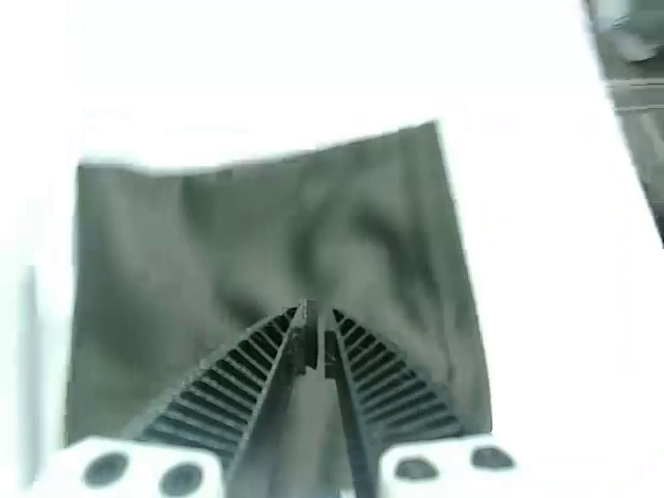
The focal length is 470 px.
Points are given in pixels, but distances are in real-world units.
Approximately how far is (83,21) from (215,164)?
0.114 metres

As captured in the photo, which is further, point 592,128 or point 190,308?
point 592,128

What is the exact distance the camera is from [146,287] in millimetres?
243

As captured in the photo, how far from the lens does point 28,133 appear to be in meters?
0.249

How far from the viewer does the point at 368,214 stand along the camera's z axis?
28.1cm

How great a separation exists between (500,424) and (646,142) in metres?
1.236

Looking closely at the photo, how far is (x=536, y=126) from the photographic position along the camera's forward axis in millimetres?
327

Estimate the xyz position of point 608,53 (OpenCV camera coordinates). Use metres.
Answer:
(0.721, -0.532, 1.272)

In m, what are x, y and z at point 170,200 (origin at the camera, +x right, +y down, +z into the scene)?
(-0.095, -0.027, 0.260)

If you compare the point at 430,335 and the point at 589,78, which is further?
the point at 589,78

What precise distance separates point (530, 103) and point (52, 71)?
0.991 ft

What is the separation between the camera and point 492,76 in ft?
1.080

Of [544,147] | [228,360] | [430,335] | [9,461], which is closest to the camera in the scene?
[228,360]

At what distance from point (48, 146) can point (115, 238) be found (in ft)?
0.202

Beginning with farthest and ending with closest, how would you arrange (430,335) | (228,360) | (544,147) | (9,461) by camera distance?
1. (544,147)
2. (430,335)
3. (9,461)
4. (228,360)

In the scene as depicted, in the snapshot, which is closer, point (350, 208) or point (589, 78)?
point (350, 208)

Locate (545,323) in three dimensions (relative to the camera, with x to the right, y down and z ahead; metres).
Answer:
(0.125, 0.045, 0.289)

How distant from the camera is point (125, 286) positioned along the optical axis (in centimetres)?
24.1

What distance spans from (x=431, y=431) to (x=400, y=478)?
0.044ft

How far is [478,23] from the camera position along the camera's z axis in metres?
0.338

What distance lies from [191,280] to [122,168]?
74mm

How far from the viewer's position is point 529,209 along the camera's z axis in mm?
309

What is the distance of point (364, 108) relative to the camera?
300mm
